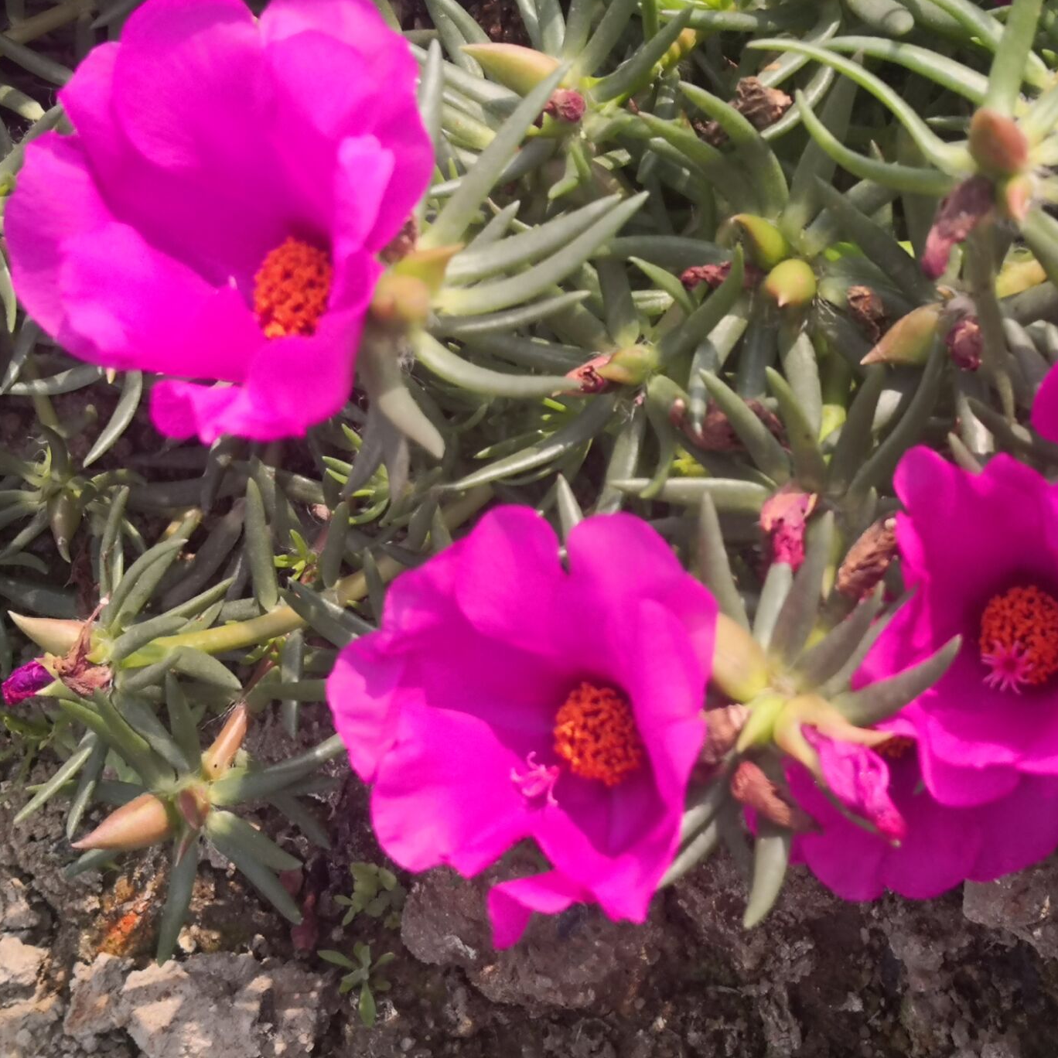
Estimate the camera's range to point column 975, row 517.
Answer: 6.4in
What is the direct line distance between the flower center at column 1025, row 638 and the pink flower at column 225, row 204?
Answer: 3.7in
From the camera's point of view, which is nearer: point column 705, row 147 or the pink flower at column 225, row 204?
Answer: The pink flower at column 225, row 204
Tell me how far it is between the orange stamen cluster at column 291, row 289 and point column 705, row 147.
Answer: 2.2in
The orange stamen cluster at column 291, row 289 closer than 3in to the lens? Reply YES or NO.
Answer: NO
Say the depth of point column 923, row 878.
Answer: 6.6in
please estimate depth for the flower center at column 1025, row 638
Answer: 6.7in
